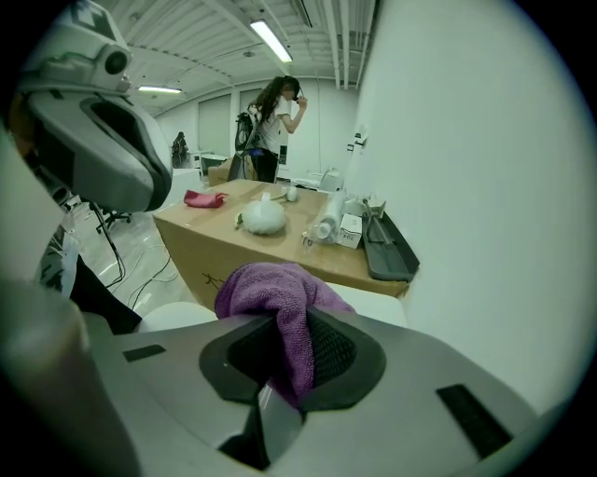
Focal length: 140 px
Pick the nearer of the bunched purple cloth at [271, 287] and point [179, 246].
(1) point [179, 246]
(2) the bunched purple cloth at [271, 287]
2

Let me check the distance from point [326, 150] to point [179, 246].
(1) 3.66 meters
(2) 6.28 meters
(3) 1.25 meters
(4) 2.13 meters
1

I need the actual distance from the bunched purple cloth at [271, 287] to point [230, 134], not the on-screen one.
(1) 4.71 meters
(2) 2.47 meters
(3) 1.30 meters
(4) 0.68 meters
1

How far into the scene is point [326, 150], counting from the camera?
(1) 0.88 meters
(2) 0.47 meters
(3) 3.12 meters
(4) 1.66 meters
3

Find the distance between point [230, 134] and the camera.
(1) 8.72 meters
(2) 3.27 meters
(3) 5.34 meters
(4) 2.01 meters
2

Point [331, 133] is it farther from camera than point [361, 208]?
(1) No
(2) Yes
2

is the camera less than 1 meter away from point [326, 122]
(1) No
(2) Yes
1

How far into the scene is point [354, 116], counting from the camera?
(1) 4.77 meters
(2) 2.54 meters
2

